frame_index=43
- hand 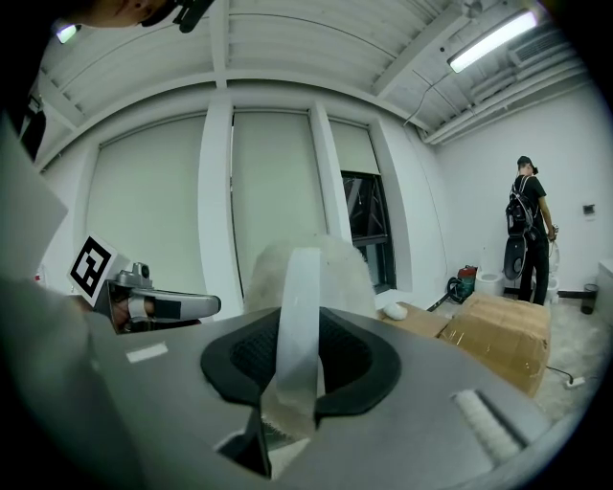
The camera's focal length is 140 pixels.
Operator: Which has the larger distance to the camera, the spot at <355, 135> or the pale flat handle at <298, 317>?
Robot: the spot at <355, 135>
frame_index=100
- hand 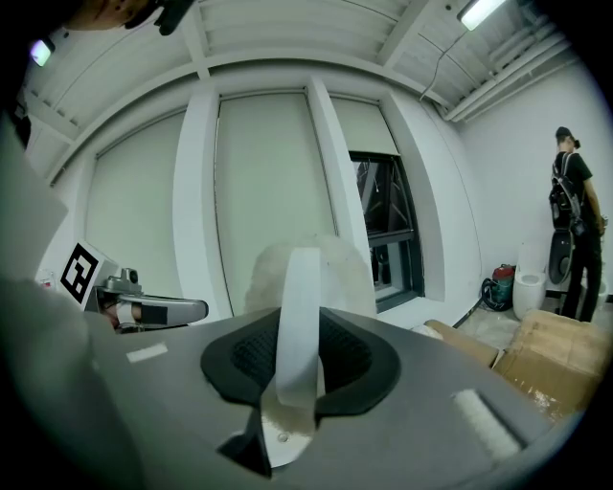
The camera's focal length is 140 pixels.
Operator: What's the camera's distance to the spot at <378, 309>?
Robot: 114.8 centimeters
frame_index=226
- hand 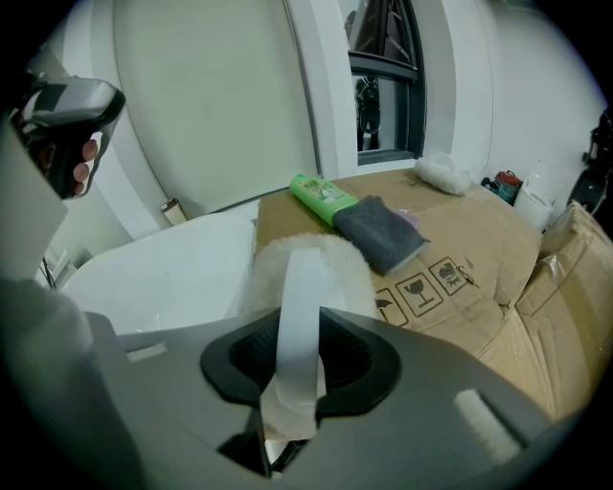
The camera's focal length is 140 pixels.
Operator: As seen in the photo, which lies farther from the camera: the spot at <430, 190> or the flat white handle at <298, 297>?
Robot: the spot at <430, 190>
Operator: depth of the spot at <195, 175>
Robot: 55.3 centimeters
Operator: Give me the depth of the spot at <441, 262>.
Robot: 17.8 centimeters
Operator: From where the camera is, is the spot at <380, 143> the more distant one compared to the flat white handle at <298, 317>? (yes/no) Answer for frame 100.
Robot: yes
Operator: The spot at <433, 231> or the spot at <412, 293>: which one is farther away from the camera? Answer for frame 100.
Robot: the spot at <412, 293>
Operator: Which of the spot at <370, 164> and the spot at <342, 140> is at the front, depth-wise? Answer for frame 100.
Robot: the spot at <342, 140>
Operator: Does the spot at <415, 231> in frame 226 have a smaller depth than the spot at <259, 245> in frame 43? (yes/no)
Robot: yes
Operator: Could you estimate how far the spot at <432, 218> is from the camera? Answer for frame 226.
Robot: 24.1 centimeters
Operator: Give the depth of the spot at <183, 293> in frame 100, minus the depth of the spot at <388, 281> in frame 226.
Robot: 48.6 centimeters
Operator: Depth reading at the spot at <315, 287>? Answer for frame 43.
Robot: 9.3 centimeters
